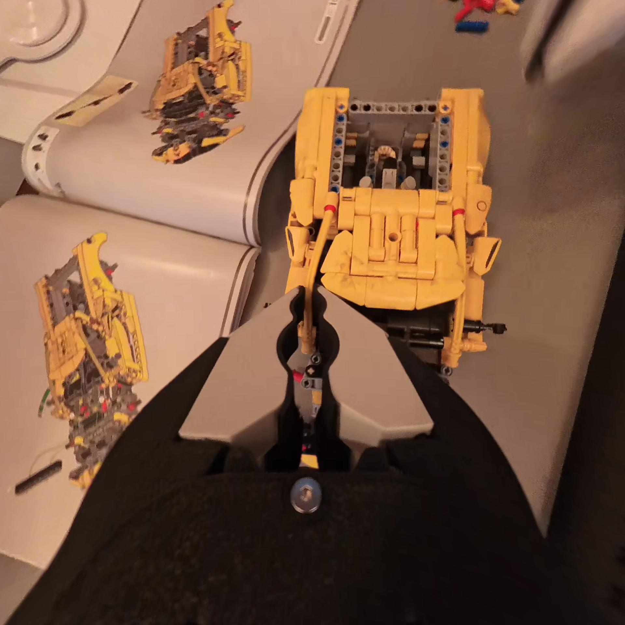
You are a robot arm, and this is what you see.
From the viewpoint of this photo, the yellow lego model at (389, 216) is 13.3 cm away.
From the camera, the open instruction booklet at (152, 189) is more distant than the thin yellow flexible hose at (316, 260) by 4.1 cm.
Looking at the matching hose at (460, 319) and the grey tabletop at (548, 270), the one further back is the grey tabletop.
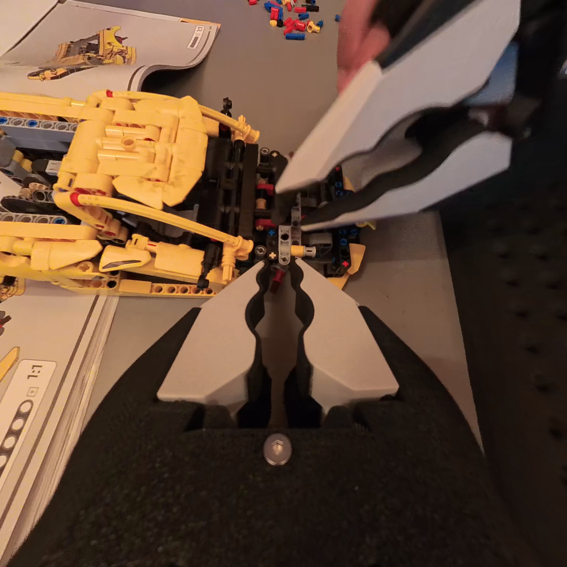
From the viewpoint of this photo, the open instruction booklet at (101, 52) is 25.6 cm away.
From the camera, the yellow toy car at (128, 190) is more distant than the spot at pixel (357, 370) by 3.8 cm.
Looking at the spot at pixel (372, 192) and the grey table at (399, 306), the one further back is the grey table at (399, 306).
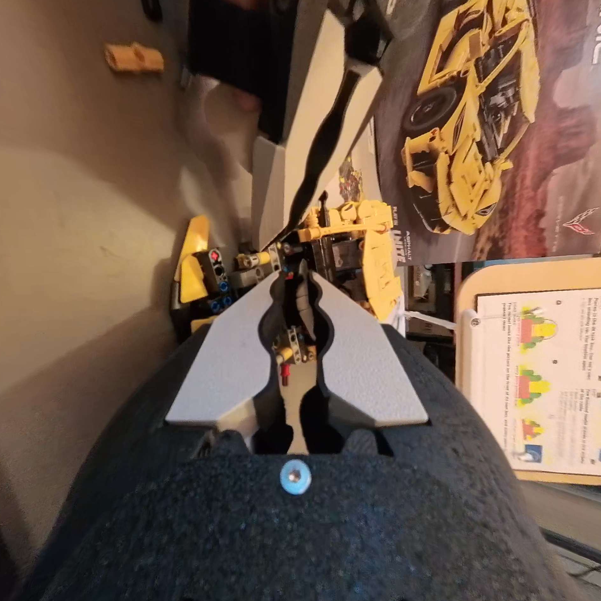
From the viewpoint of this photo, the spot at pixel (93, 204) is 10.5 cm away.
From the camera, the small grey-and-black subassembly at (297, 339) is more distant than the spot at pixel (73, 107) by 7.6 cm.
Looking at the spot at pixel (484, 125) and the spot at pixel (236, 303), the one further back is the spot at pixel (484, 125).
